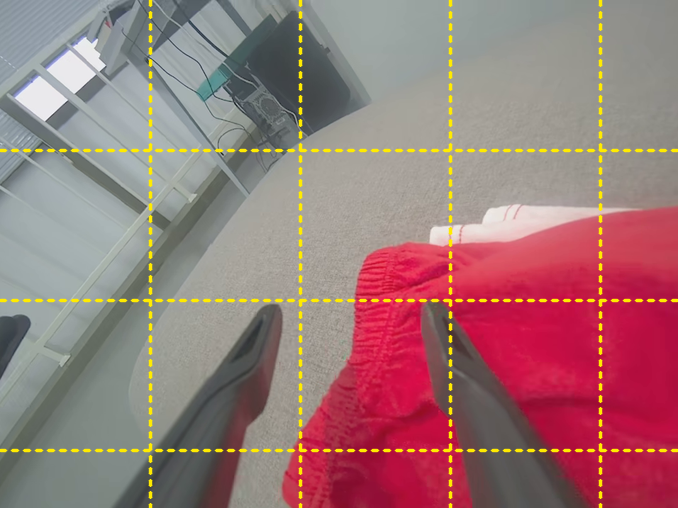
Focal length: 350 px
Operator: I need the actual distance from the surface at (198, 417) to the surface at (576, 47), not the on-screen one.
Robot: Approx. 32.2 cm.
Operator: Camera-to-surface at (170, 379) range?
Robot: Approx. 35.2 cm.
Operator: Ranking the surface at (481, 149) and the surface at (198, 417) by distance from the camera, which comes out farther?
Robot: The surface at (481, 149).
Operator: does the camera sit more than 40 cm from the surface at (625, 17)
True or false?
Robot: False.
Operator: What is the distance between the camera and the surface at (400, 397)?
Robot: Approx. 10.3 cm.
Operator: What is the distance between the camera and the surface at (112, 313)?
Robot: Approx. 208.0 cm.
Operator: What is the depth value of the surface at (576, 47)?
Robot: Approx. 25.0 cm.
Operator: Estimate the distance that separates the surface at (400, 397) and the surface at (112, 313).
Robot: Approx. 242.4 cm.
